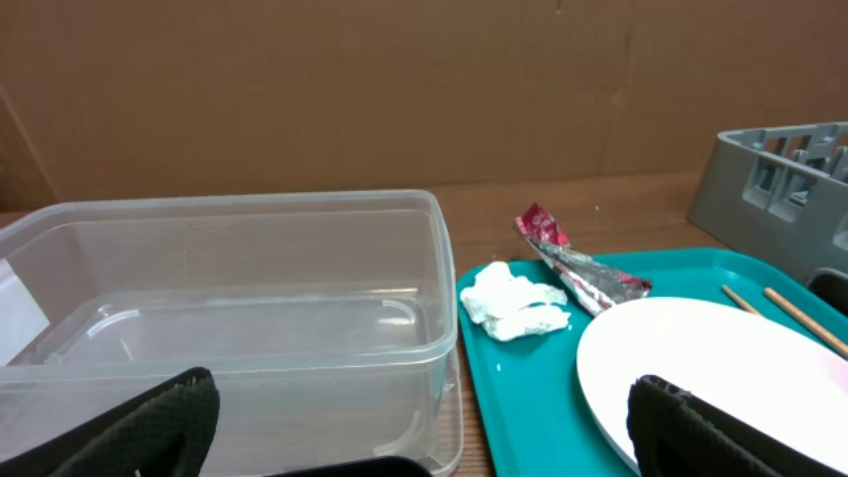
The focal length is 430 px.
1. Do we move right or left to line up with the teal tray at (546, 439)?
Right, as far as I can tell.
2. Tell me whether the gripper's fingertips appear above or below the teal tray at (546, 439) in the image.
In the image, the gripper's fingertips are above the teal tray at (546, 439).
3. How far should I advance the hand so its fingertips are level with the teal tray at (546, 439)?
115 millimeters or so.
